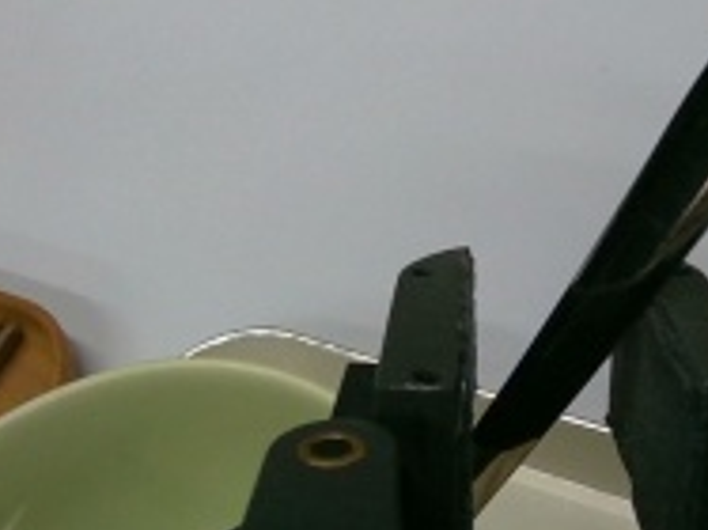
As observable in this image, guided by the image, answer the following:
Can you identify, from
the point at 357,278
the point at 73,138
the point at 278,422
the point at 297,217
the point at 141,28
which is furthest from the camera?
the point at 141,28

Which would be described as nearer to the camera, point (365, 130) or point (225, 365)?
point (225, 365)

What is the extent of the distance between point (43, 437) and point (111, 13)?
0.240m

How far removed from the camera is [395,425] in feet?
0.250

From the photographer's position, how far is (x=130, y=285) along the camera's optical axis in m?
0.254

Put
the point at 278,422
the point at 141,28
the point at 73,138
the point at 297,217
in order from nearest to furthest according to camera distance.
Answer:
the point at 278,422 < the point at 297,217 < the point at 73,138 < the point at 141,28

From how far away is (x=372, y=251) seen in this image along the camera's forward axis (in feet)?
0.751

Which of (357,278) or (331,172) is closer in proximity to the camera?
(357,278)

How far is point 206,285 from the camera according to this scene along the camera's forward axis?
24.3 centimetres

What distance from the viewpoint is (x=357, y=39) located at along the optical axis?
0.285 m

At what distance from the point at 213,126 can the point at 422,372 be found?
0.219 m

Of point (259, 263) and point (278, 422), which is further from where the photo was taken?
point (259, 263)

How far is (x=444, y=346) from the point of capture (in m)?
0.082

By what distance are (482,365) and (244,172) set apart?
10.9 centimetres

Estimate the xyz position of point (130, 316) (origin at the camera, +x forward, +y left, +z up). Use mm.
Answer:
(247, 63, -15)

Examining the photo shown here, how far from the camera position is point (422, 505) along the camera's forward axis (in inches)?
3.01

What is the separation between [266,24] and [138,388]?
0.195m

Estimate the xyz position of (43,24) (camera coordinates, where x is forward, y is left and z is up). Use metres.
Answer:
(0.357, 0.125, 0.099)

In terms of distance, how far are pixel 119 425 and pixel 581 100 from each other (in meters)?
0.156

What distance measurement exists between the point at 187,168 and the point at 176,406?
0.473 feet

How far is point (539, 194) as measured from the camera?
22.0 cm

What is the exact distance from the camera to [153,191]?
27.5 centimetres

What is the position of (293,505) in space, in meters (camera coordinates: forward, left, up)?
(0.066, 0.005, -0.019)
